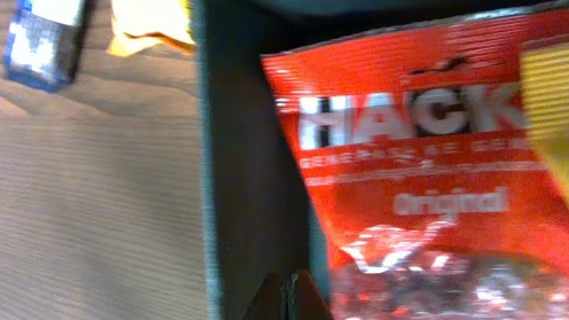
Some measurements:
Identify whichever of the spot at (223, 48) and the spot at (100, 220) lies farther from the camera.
The spot at (100, 220)
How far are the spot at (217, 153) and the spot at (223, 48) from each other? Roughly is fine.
28 mm
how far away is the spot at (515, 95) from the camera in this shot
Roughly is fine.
105 mm
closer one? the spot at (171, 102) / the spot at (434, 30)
The spot at (434, 30)
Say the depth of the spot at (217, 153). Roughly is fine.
100 mm
